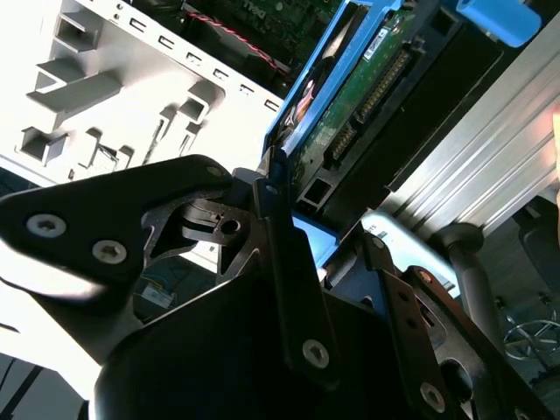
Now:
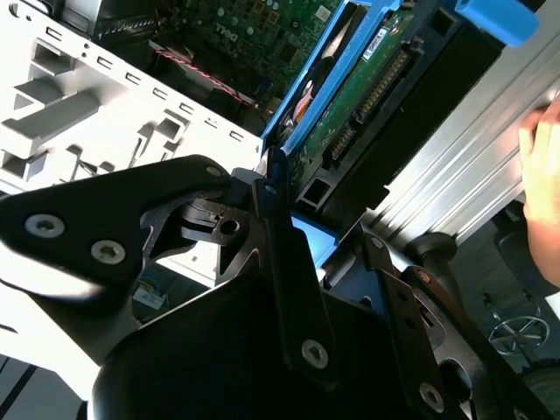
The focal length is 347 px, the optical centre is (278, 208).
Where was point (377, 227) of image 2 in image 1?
[401, 217]
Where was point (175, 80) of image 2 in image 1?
[209, 44]
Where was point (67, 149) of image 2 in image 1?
[87, 131]
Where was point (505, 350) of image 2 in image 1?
[519, 355]
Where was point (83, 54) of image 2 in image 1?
[115, 16]
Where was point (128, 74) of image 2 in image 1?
[161, 38]
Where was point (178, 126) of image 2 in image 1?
[201, 106]
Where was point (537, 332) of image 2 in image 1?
[553, 336]
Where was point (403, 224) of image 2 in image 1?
[429, 214]
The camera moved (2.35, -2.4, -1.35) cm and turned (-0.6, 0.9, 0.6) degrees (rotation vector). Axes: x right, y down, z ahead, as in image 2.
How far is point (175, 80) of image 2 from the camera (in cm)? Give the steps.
Match in image 1: (209, 44)
Lens distortion: small
Without the rotation = (209, 44) rotated by (0.6, -0.9, -0.6) degrees = (201, 40)
Shift in y = 40 - 80 = -40 px
Pixels from centre = 40 - 208 = -168 px
Depth = (focal length × move down - pixels from centre × move ahead) / shift = (347 × (-2.4) - (-168) × (-1.35)) / (-40) = (-832.8 - 226.8) / (-40) = -1059.6 / (-40) = 26.5 cm
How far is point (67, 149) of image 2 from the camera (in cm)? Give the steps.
Match in image 1: (87, 131)
Lens distortion: small
Without the rotation = (87, 131) rotated by (0.6, -0.9, -0.6) degrees = (79, 129)
Shift in y = 129 - 149 = -20 px
Pixels from centre = 129 - 208 = -79 px
Depth = (focal length × move down - pixels from centre × move ahead) / shift = (347 × (-2.4) - (-79) × (-1.35)) / (-20) = (-832.8 - 106.65) / (-20) = -939.45 / (-20) = 47.0 cm
